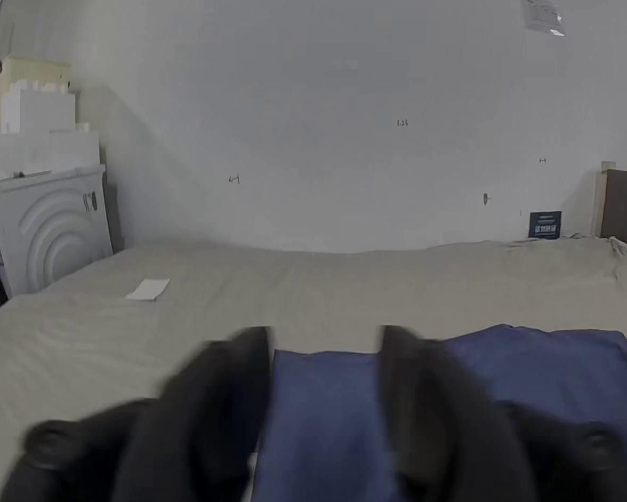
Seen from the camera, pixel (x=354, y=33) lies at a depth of 34.9 in.
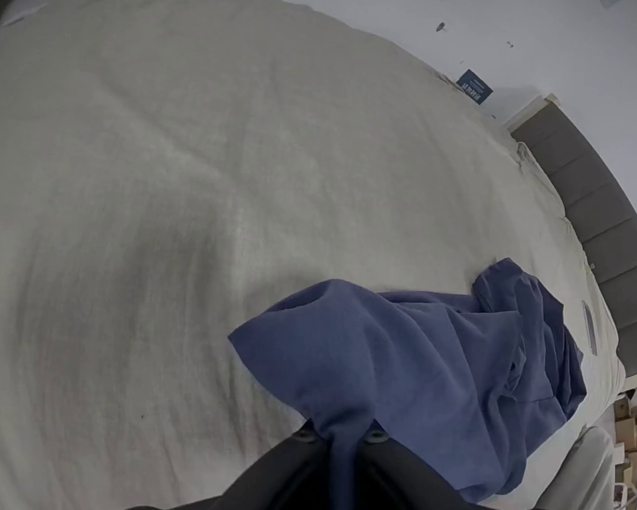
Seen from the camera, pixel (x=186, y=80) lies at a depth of 7.8 in.
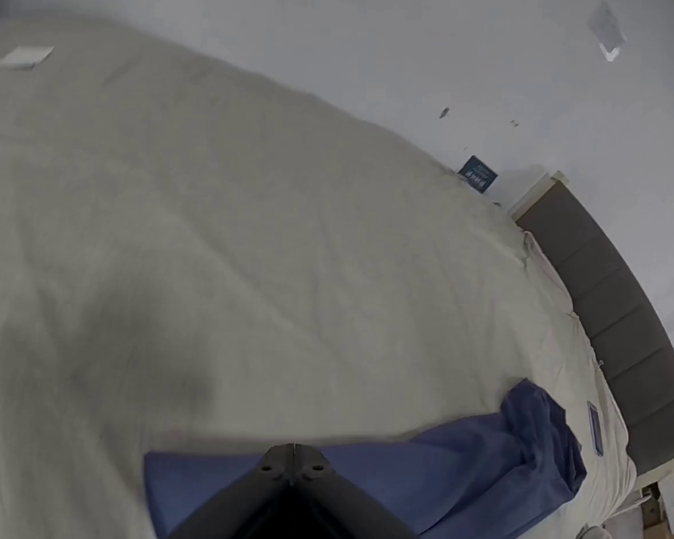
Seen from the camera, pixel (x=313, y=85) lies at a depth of 36.7 in.
